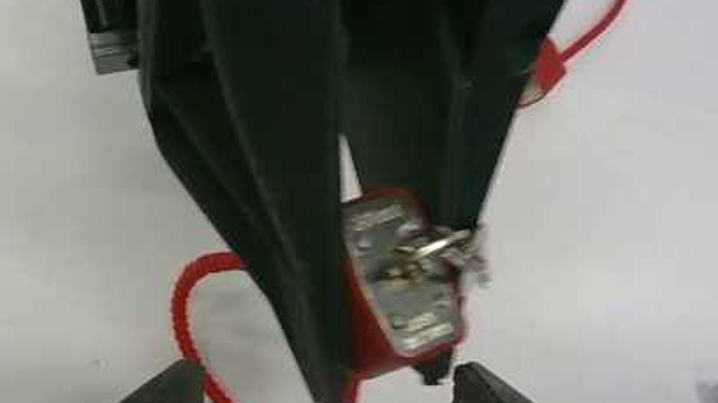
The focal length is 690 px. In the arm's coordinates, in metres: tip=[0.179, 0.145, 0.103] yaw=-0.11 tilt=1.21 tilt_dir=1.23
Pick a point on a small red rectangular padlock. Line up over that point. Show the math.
Small red rectangular padlock: pixel (407, 317)
Where the gripper would land: (326, 380)
Offset right in the picture ≈ 0.001 m
Offset up in the picture ≈ 0.009 m
Picture right, in the arm's axes = (cos(yaw), sin(yaw)) = (cos(-0.11), sin(-0.11)) = (0.994, -0.110)
Picture up, in the arm's axes = (-sin(yaw), cos(yaw)) = (0.110, 0.994)
Move = offset right × picture right + offset up × picture up = 0.001 × (0.994, -0.110) + 0.009 × (0.110, 0.994) = (0.002, 0.009) m
Goal = tip + move = (0.179, 0.145) + (0.002, 0.009) = (0.181, 0.154) m
Length of the move = √(0.002² + 0.009²) = 0.009 m
Lined up before moving (within 0.02 m)? 0.009 < 0.02, so yes
